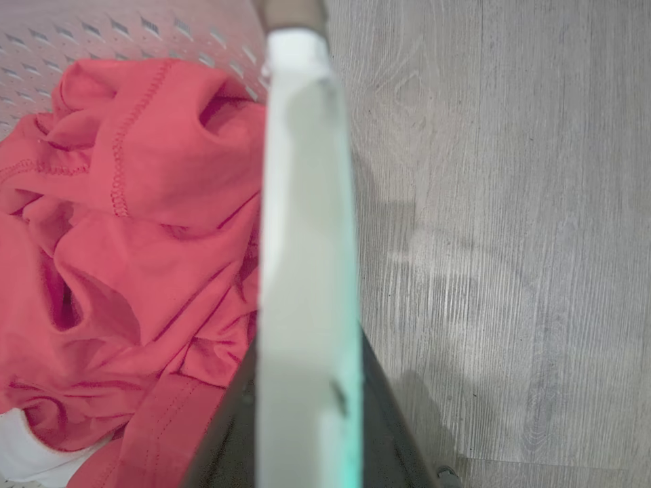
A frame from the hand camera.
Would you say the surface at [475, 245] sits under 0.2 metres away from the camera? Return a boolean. false
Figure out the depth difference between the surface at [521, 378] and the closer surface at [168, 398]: 0.211 metres
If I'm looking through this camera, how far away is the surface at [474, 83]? 0.367 metres
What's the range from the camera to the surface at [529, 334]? 0.353 metres
